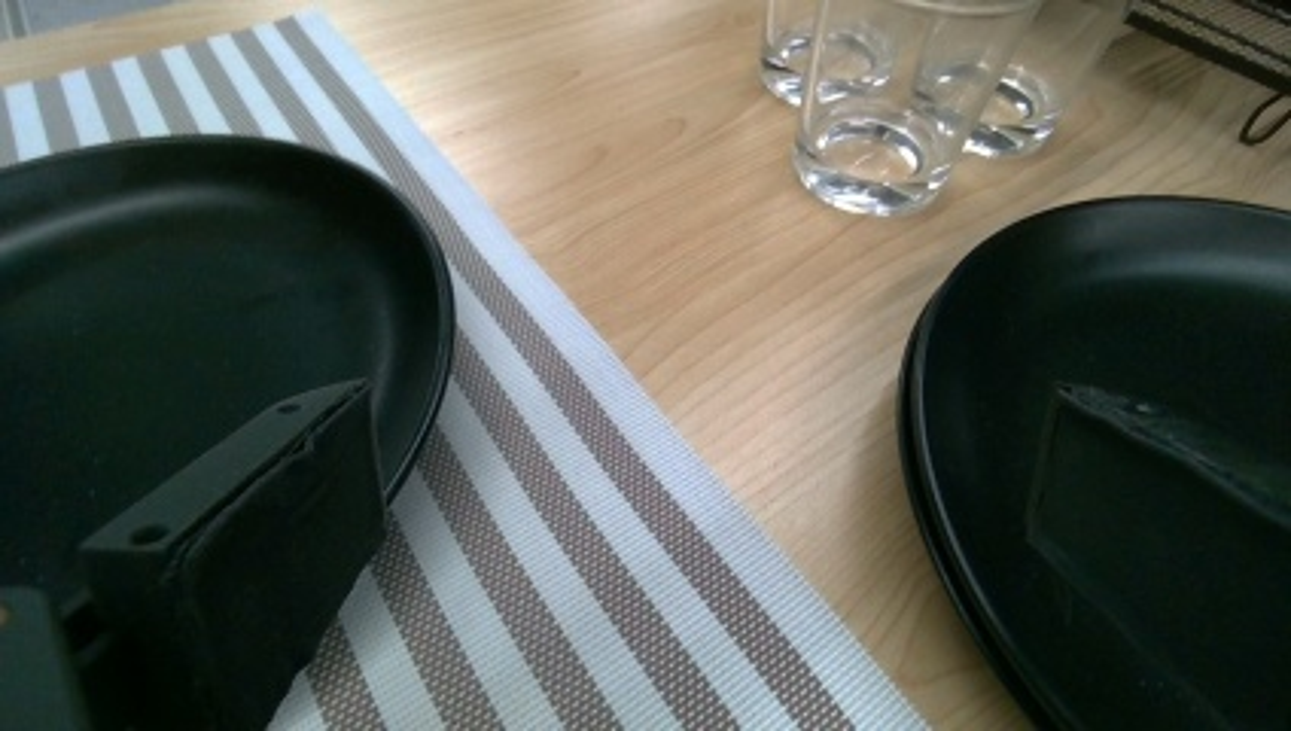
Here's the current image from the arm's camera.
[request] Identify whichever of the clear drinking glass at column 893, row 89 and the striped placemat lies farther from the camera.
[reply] clear drinking glass
